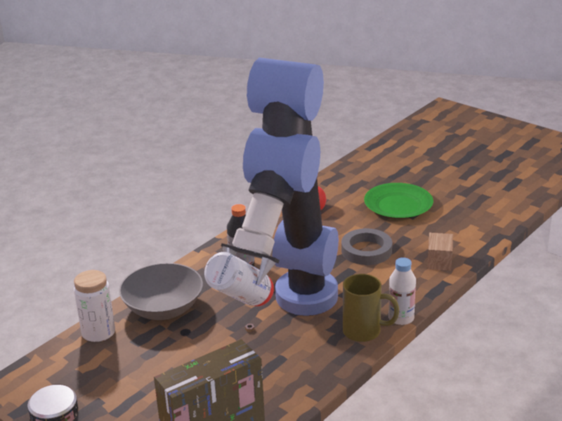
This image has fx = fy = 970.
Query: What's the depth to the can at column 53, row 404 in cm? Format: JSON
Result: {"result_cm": 170}
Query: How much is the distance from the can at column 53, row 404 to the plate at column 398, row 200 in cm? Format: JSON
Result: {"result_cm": 100}
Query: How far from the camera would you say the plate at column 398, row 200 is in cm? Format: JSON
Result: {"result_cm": 233}
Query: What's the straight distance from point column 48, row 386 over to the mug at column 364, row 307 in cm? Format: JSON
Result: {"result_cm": 60}
